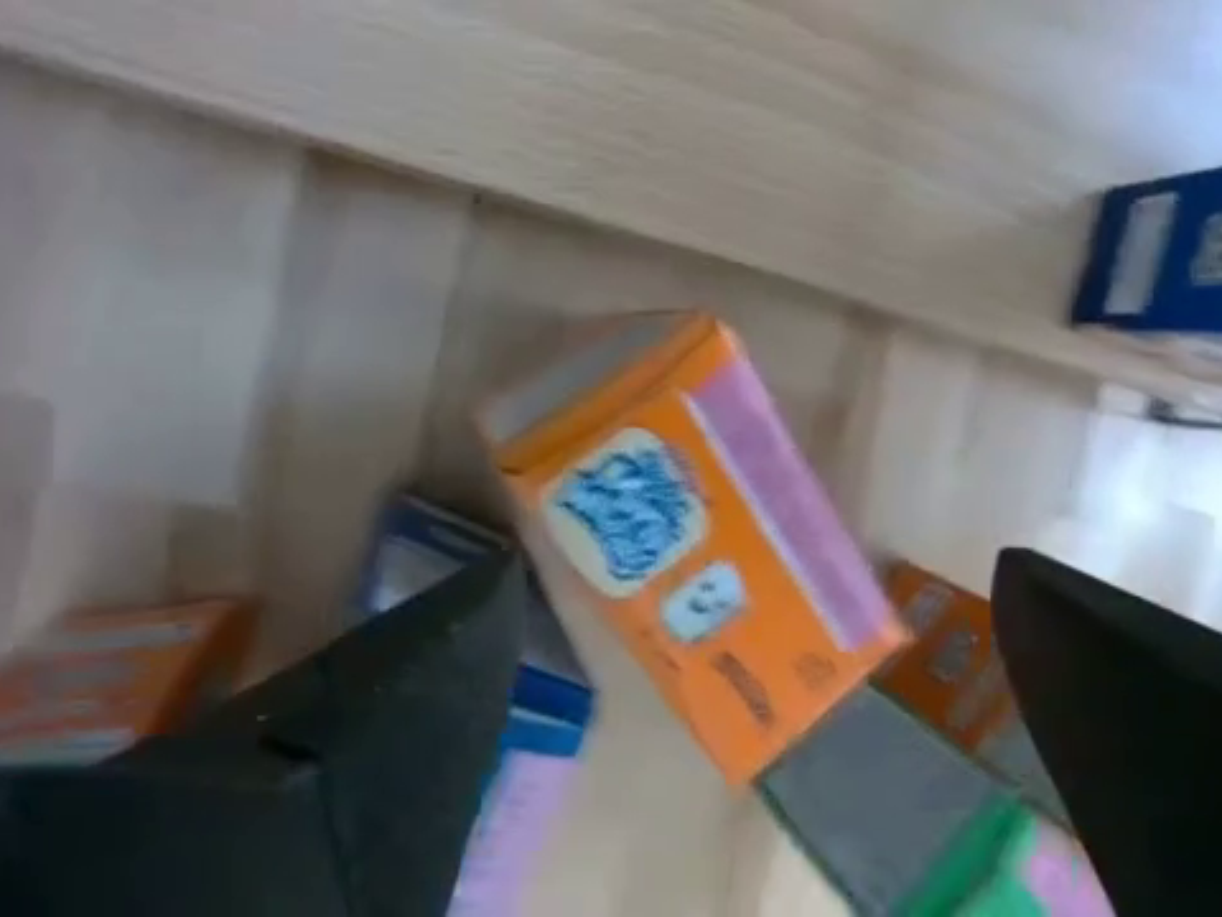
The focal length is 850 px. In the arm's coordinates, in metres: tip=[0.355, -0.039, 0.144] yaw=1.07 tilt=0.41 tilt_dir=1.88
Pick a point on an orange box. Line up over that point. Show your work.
Orange box: at (686, 533)
Going straight down, the gripper lands at: (714, 558)
Offset right in the image ≈ -0.005 m
Offset up in the image ≈ 0.005 m
Image right, in the arm's axes = (cos(yaw), sin(yaw)) = (cos(1.07), sin(1.07)) = (0.480, 0.877)
Image up, in the arm's axes = (-sin(yaw), cos(yaw)) = (-0.877, 0.480)
Move = offset right · image right + offset up · image up = -0.005 · (0.480, 0.877) + 0.005 · (-0.877, 0.480) = (-0.007, -0.002) m
Target = tip + move = (0.355, -0.039) + (-0.007, -0.002) = (0.348, -0.041) m
Distance to move = √((-0.007)² + (-0.002)²) = 0.007 m
Lined up before moving (within 0.02 m)? 0.007 < 0.02, so yes
